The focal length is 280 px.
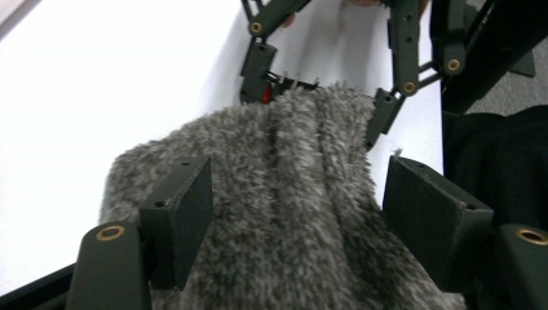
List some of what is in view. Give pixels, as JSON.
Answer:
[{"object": "grey sock", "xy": [284, 194]}]

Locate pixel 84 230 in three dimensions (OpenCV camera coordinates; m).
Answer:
(-0.103, 0.041, 0.152)

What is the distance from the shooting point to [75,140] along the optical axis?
0.557 ft

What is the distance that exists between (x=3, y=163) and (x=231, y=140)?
145 millimetres

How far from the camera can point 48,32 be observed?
0.196m

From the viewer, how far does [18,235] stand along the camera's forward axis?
14.8 cm

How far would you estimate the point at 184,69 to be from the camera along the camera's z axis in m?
0.196

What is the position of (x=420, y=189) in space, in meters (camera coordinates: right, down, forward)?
(0.042, 0.010, 0.079)

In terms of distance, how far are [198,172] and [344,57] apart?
16.8cm

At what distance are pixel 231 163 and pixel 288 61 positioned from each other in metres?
0.122

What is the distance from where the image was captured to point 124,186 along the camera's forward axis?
121mm

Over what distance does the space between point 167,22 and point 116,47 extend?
1.60 inches

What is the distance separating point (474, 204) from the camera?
0.065 m

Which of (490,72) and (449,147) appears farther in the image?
(490,72)

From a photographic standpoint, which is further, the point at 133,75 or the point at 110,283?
the point at 133,75

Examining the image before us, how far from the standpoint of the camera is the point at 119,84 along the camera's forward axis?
18.7 cm

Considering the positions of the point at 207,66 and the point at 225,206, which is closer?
the point at 225,206

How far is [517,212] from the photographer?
0.232 m
